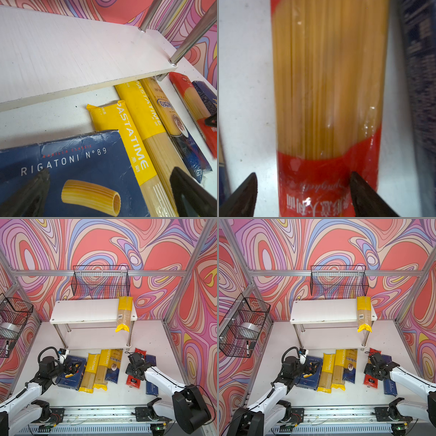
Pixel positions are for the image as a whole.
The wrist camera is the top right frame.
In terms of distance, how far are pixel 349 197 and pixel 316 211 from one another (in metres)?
0.03

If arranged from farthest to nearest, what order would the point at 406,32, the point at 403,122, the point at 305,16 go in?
the point at 403,122
the point at 406,32
the point at 305,16

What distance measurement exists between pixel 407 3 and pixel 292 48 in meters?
0.08

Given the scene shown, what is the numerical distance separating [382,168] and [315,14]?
0.410ft

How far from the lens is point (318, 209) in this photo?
9.0 cm

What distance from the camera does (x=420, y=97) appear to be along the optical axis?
0.10 m

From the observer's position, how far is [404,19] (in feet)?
0.31

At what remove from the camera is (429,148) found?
9.8 cm

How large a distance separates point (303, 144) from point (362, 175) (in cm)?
5.0

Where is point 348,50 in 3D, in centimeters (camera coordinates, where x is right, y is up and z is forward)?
(1.2, 3.4, 8.2)

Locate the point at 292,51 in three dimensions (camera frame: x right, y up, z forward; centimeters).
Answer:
(-2.2, 3.4, 7.6)

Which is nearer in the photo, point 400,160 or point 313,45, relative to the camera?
point 313,45

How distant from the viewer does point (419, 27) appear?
86 mm

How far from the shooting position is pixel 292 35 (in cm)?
7.4

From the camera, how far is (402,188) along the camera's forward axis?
12.6cm

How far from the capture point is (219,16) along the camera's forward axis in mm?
101

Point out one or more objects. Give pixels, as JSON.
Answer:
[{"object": "red bag", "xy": [327, 82]}]
